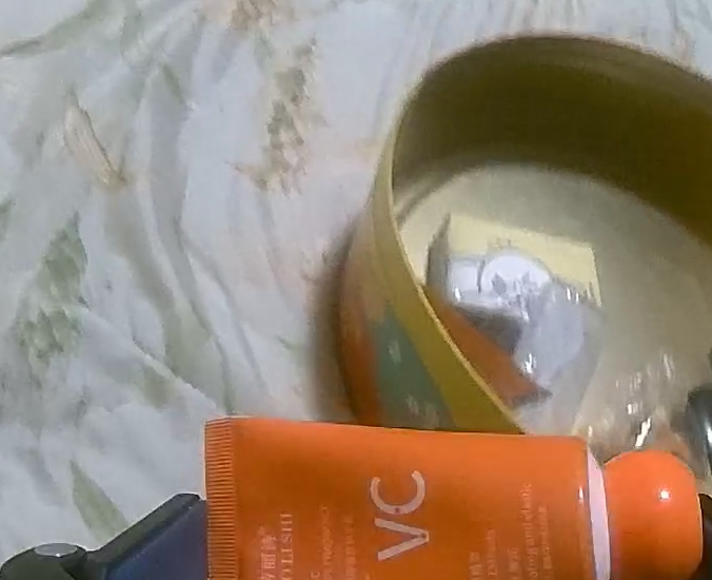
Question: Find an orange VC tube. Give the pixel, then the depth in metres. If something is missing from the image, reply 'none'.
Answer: <409, 548>, 0.13 meters

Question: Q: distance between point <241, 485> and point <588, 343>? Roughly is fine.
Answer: That's roughly 0.18 meters.

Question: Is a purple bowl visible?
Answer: no

